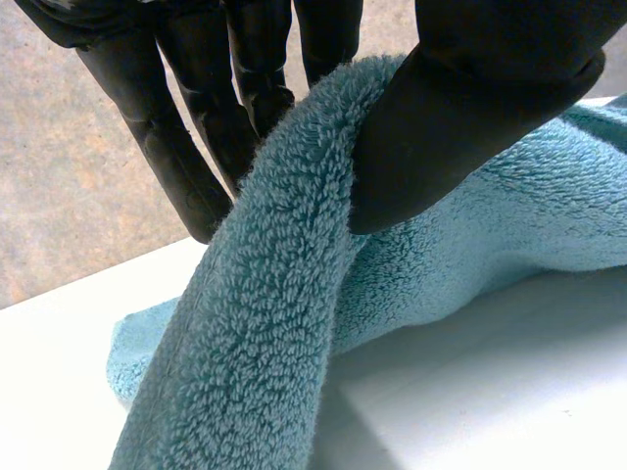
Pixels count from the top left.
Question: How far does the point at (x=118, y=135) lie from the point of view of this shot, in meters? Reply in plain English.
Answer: The point at (x=118, y=135) appears at a camera distance of 0.609 m.

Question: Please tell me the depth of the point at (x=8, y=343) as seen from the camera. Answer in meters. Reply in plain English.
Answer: The estimated depth of the point at (x=8, y=343) from the camera is 0.461 m.

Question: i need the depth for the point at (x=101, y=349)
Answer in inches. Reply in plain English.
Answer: The distance between the lens and the point at (x=101, y=349) is 14.9 in.

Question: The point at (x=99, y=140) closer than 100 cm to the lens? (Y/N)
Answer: Y

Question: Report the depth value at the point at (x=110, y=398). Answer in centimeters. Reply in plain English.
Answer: In camera coordinates, the point at (x=110, y=398) has a depth of 29.6 cm.

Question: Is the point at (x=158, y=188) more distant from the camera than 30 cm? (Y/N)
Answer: Y

